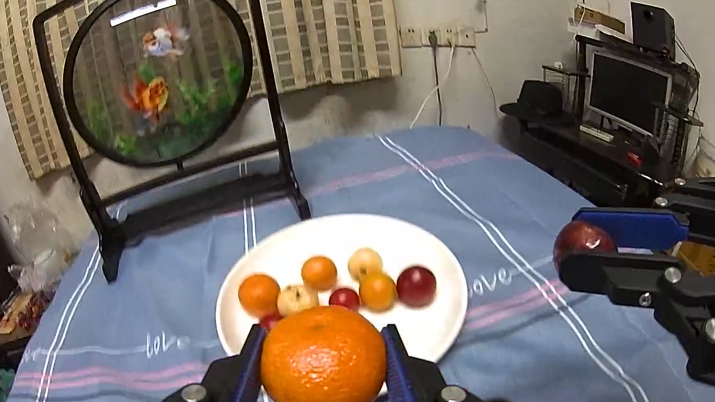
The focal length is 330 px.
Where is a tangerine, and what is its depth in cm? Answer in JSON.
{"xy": [323, 356], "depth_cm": 9.4}
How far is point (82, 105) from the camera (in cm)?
36.6
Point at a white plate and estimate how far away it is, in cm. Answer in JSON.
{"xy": [430, 329], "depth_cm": 29.4}
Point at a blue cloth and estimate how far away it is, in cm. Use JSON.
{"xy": [124, 343], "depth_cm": 33.2}
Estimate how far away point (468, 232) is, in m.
0.400
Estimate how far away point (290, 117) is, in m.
1.103
